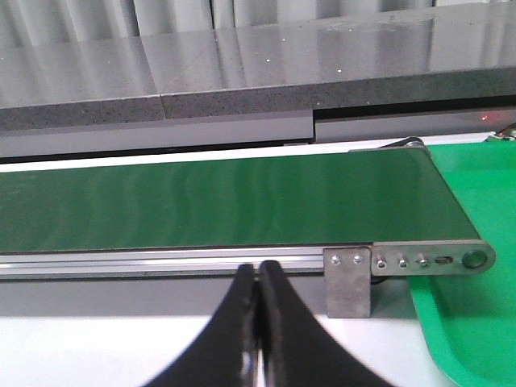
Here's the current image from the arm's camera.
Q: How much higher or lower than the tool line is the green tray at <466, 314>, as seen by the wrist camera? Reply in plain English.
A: 5.0 inches down in the tool frame.
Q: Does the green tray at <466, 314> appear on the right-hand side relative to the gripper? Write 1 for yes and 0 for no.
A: 1
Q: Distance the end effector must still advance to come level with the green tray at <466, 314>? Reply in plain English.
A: 6.0 inches more.
